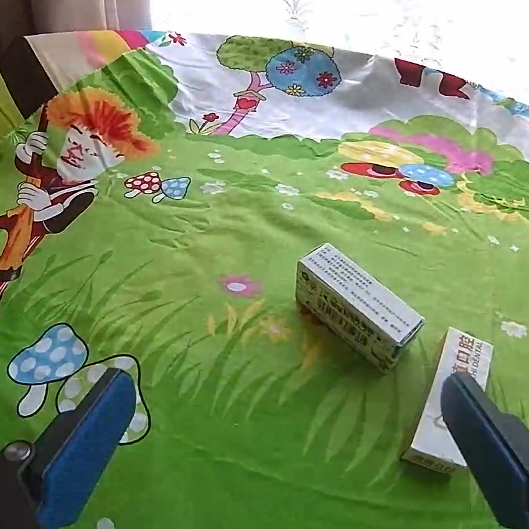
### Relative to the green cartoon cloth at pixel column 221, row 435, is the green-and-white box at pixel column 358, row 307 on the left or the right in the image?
right

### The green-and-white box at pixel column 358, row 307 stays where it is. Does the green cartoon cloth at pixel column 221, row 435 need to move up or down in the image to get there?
up

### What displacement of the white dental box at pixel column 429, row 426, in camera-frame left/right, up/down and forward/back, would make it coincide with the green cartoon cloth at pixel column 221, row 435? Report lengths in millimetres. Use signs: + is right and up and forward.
(-98, -6, 9)

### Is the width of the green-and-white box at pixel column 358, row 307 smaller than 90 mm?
yes

